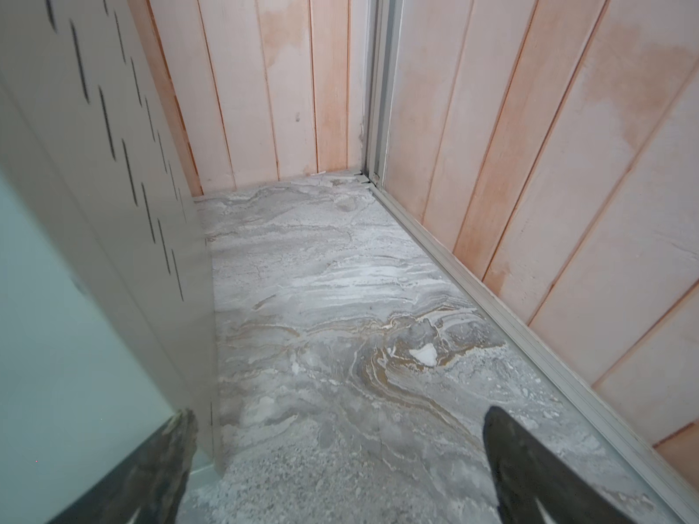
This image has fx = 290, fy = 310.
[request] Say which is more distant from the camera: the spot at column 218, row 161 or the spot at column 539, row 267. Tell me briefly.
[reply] The spot at column 218, row 161.
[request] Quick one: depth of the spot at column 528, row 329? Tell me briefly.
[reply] Roughly 317 mm.
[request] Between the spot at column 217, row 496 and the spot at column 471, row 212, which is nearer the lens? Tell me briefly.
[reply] Going with the spot at column 217, row 496.
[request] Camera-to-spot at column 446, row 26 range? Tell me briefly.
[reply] Depth: 328 mm.
